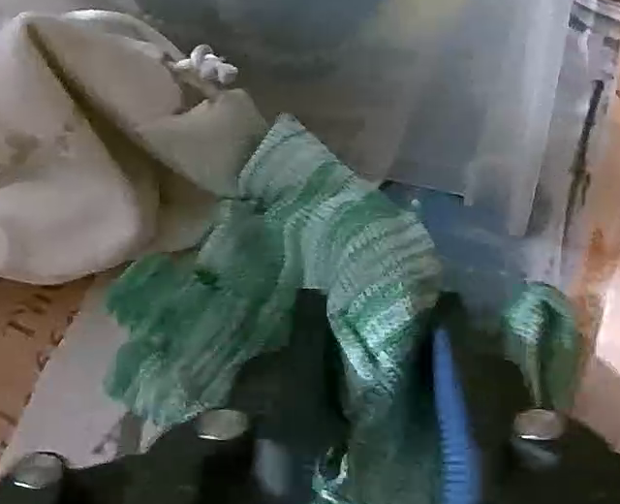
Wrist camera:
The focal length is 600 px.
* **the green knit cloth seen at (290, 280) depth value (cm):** 12.3
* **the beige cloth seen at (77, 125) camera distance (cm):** 12.4
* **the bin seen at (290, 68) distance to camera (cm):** 13.1
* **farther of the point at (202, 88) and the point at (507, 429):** point at (202, 88)
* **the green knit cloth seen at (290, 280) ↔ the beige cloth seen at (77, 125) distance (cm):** 5.8
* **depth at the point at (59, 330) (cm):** 14.8
